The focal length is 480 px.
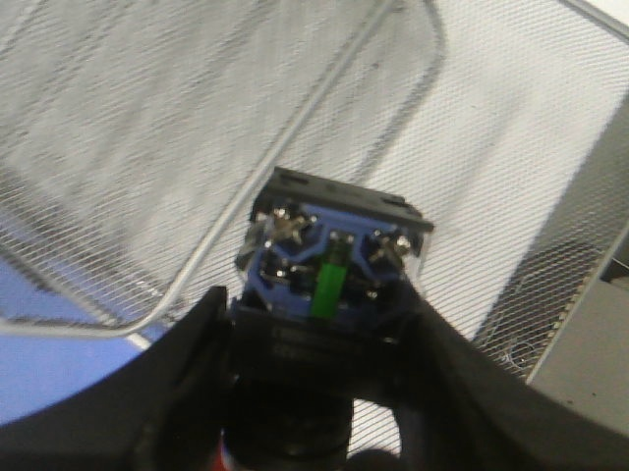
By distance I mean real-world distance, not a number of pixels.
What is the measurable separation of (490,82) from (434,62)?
0.045 m

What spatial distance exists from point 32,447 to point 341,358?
62 millimetres

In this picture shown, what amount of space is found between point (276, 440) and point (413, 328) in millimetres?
39

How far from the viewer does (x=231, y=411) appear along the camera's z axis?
11.3 cm

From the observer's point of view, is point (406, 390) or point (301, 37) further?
point (301, 37)

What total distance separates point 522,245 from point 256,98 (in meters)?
0.229

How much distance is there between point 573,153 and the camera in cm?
36.1

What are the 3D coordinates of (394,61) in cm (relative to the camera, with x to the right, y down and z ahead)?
(6.2, -12.0, 38.0)

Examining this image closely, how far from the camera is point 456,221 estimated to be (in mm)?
360

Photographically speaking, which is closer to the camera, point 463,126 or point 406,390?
point 406,390

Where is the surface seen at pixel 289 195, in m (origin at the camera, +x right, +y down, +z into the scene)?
(-0.006, -0.004, 0.105)

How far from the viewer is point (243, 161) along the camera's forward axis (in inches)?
14.61

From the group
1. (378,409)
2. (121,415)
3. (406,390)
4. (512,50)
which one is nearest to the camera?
(121,415)

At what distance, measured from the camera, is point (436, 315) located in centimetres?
10.5

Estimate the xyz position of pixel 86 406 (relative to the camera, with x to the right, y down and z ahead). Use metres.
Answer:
(-0.032, 0.027, 0.069)

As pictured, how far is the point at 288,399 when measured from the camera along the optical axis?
109mm

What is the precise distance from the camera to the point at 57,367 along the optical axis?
36.2 centimetres

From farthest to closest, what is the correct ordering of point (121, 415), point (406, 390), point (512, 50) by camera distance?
point (512, 50), point (406, 390), point (121, 415)

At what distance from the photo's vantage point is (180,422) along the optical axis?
7.7 cm

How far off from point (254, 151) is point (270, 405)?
0.281m

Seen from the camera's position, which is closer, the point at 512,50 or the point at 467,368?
the point at 467,368

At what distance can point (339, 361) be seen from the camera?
0.106 m

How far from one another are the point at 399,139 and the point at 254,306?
284 millimetres
